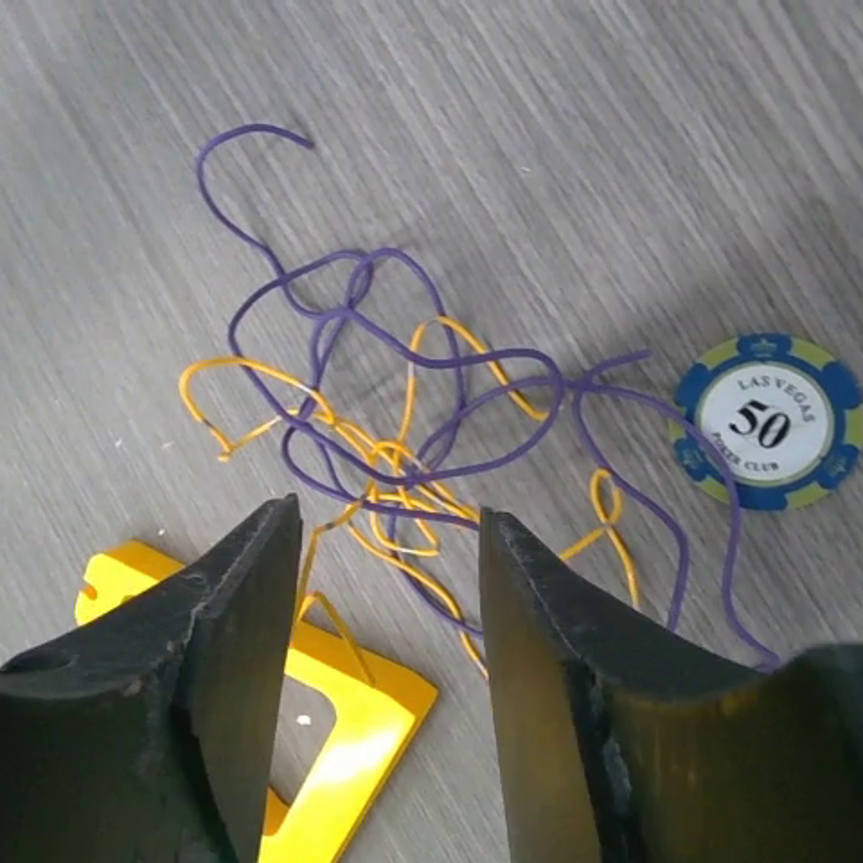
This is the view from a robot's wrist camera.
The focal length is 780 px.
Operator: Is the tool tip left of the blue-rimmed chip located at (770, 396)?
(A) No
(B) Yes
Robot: B
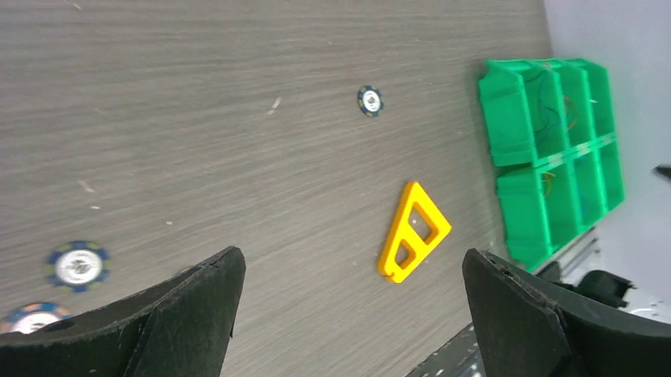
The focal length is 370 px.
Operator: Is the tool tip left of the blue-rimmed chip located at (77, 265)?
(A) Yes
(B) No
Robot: B
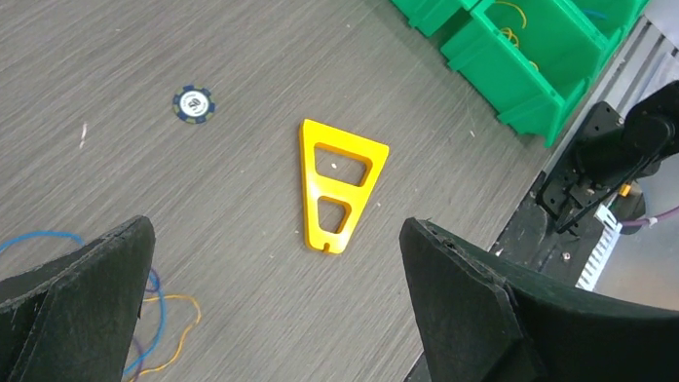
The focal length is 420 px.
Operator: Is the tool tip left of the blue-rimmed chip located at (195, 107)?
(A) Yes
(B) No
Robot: B
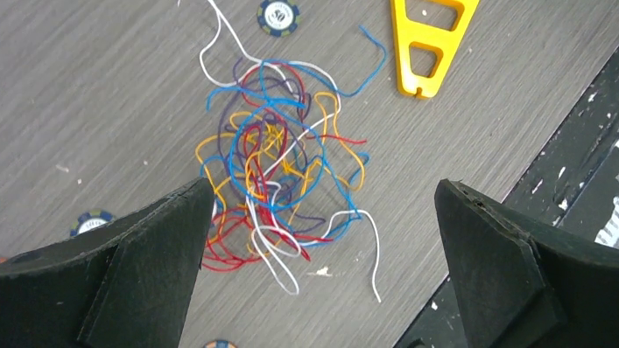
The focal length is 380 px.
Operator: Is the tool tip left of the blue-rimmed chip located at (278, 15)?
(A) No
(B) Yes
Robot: A
